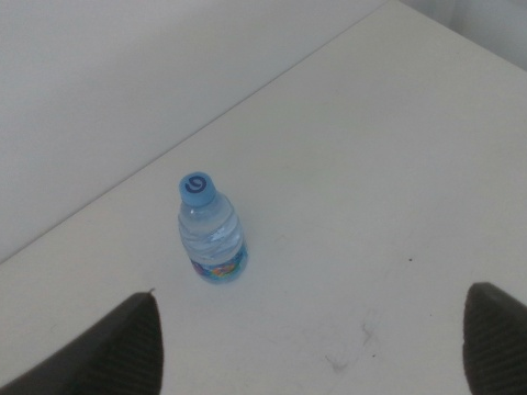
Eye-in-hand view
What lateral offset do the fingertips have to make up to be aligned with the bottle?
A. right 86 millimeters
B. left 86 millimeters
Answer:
B
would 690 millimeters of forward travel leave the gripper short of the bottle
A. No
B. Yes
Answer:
A
